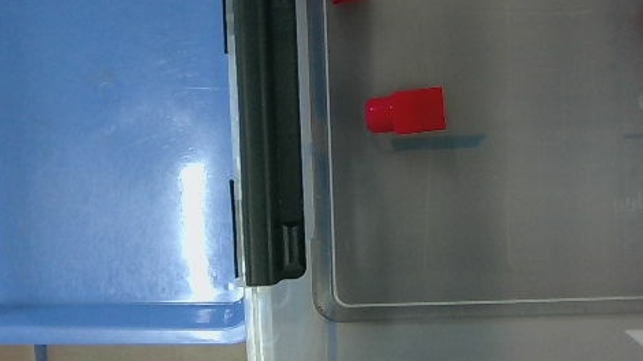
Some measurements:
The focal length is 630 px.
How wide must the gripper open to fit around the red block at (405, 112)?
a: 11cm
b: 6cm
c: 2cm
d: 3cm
d: 3cm
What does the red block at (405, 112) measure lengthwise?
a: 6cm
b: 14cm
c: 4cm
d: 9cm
a: 6cm
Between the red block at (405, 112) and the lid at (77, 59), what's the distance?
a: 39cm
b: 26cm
b: 26cm
